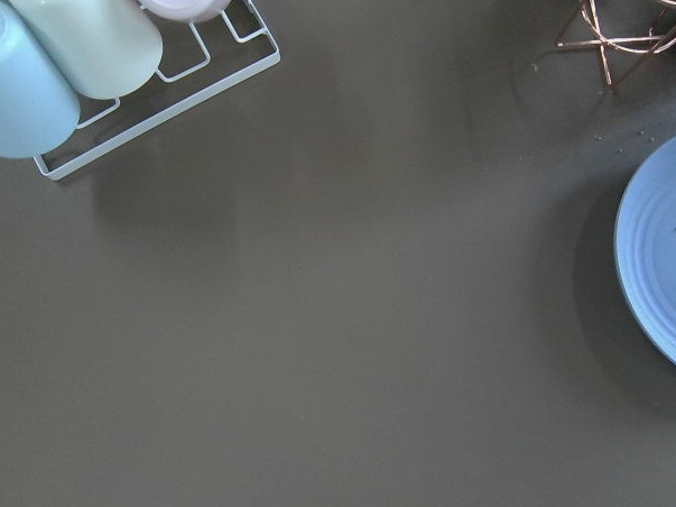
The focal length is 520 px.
Point (258, 82) sits 46 cm from the camera.
From the look of it, point (187, 97) is 46 cm from the camera.
From the look of it, point (246, 71) is 46 cm from the camera.
The vector from point (258, 82) to point (599, 427) has a length of 40 cm.
